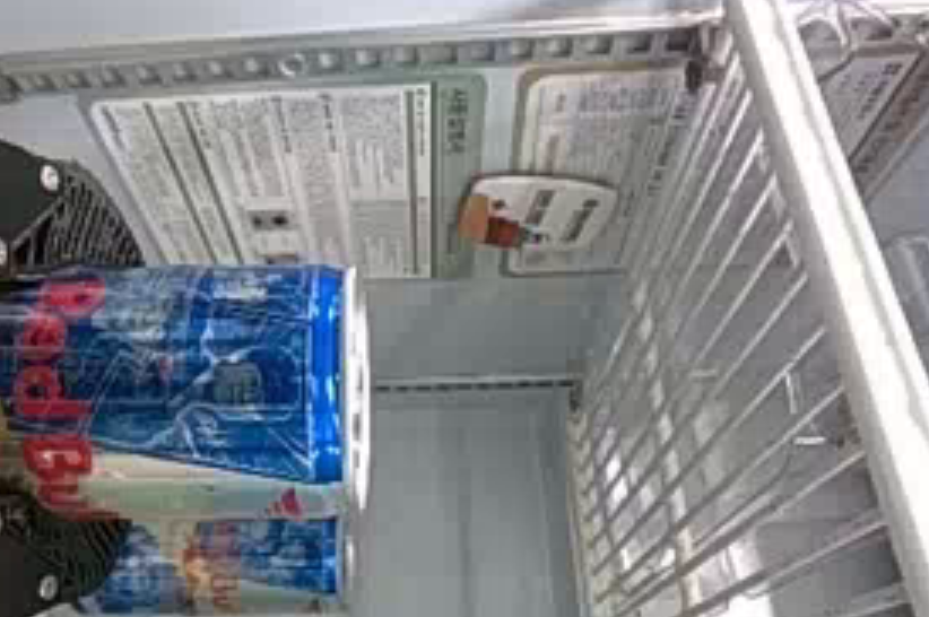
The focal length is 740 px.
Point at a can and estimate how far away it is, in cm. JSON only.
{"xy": [144, 394], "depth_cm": 14.5}
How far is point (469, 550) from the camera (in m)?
0.505
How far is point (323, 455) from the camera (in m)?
0.145
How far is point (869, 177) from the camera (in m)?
0.330
